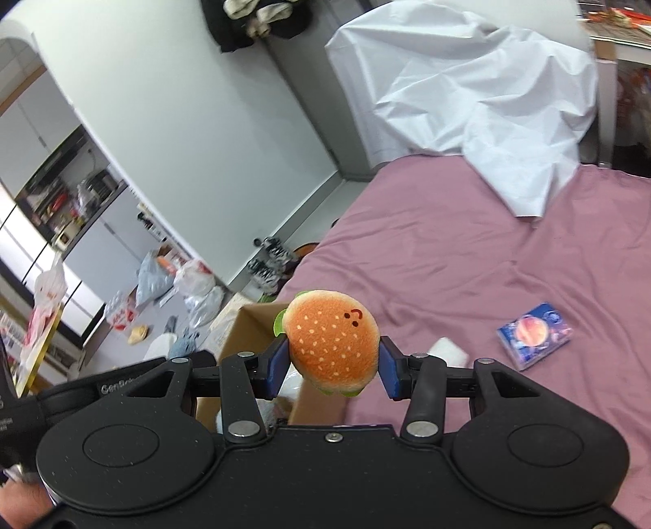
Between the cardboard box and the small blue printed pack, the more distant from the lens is the cardboard box.
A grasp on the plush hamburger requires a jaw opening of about 1.5 inches.
